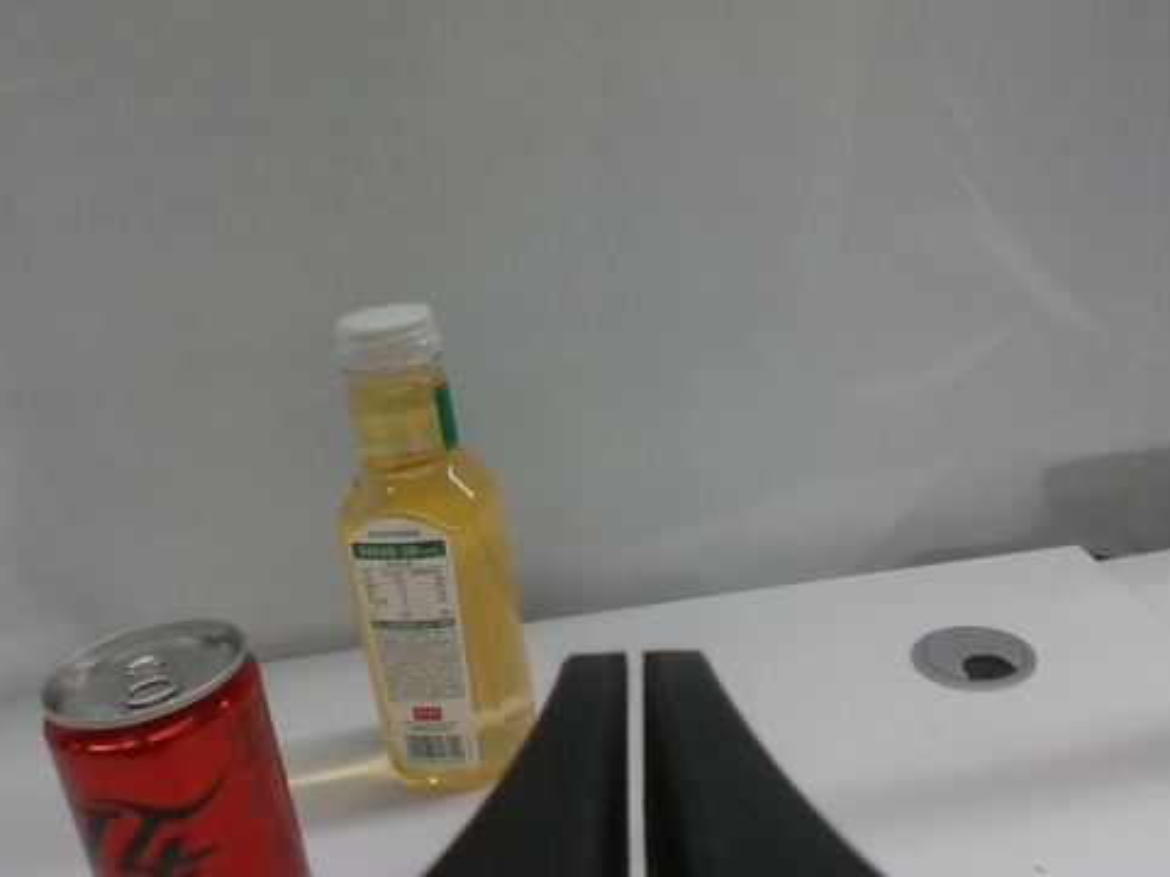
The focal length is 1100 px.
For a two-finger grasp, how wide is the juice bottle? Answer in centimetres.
6.7cm

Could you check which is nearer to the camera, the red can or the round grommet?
the red can

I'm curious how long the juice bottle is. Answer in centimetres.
20.6cm

